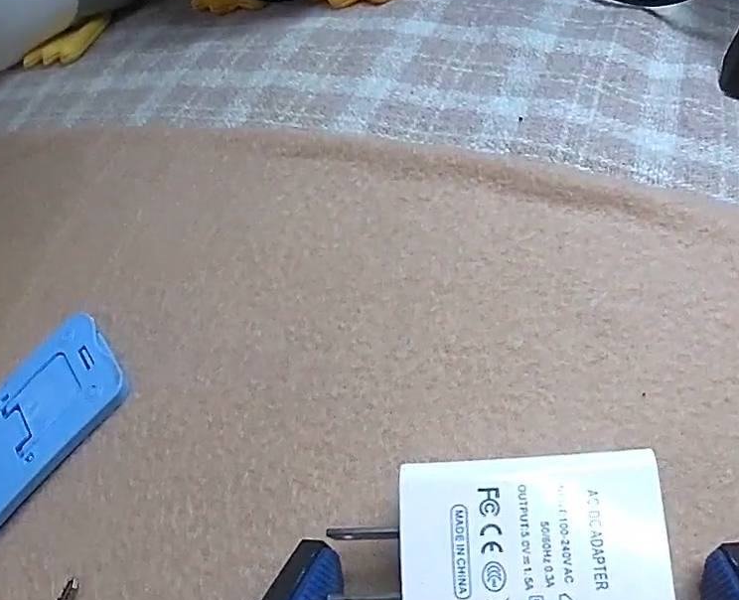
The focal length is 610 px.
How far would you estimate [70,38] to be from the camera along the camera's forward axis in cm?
28.6

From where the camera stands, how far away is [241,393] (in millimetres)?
146

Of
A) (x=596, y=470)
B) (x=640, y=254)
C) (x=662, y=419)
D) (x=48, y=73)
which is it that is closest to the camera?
(x=596, y=470)

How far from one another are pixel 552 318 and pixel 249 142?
0.117 metres

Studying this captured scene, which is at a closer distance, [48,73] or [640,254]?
[640,254]

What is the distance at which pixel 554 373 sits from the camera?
13.1 cm

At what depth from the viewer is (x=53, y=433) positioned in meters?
0.148

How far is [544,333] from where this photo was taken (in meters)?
0.137

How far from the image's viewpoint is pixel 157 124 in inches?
8.72

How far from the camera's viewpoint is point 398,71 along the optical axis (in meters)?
0.207

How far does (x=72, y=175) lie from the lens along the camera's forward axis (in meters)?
0.217

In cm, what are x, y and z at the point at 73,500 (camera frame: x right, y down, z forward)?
(-8.0, 4.7, 14.2)

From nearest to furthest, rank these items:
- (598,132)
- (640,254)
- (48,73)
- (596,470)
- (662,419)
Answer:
(596,470), (662,419), (640,254), (598,132), (48,73)

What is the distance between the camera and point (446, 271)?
152mm

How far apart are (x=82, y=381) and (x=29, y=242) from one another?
3.16 inches

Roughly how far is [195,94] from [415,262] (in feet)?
0.431

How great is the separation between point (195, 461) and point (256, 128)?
113 mm

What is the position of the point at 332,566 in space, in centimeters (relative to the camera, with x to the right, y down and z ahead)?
(-0.9, 5.0, 10.9)

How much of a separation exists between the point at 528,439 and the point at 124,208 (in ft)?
0.496

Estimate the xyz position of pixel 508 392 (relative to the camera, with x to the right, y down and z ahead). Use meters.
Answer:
(0.030, 0.020, 0.131)

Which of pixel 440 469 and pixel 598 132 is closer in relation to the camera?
pixel 440 469

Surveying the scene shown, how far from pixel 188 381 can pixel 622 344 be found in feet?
0.350

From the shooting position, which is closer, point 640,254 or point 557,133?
point 640,254
